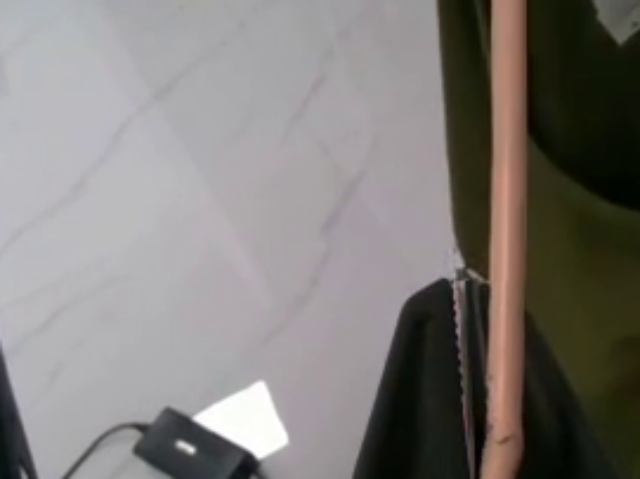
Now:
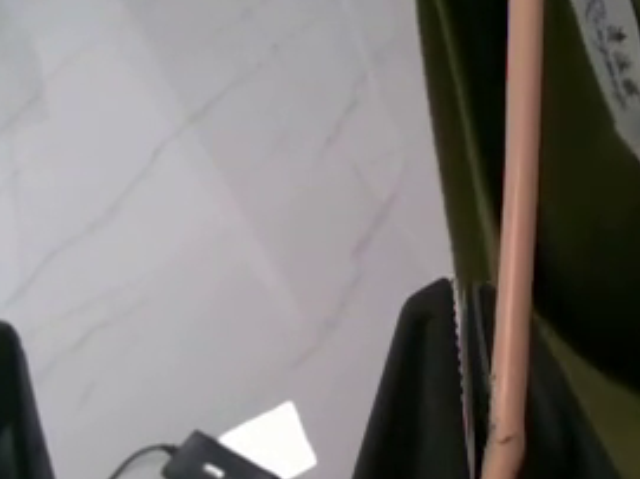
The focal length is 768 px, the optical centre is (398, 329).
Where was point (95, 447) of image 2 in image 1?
[66, 425]
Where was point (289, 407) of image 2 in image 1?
[261, 386]
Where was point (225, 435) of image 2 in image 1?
[198, 414]
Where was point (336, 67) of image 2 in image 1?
[303, 43]
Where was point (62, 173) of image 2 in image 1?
[25, 151]
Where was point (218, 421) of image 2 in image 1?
[190, 399]
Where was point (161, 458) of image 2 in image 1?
[133, 436]
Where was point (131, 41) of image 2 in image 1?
[93, 16]
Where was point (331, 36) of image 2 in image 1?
[298, 12]
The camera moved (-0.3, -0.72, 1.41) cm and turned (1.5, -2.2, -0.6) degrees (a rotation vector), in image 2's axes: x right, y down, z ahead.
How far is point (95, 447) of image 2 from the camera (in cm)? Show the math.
Same point in image 1: (66, 425)
Lens distortion: small
Corrected for the turn = (66, 425) rotated by (-1.5, 2.2, 0.6) degrees = (98, 441)
Shift in y = 441 - 447 = -6 px, too small to triangulate
Depth ≈ 141.8 cm
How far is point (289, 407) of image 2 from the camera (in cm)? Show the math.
Same point in image 1: (261, 386)
Lens distortion: small
Corrected for the turn = (261, 386) rotated by (-1.5, 2.2, 0.6) degrees = (290, 405)
Shift in y = 405 - 407 = -2 px, too small to triangulate
Depth ≈ 135.9 cm
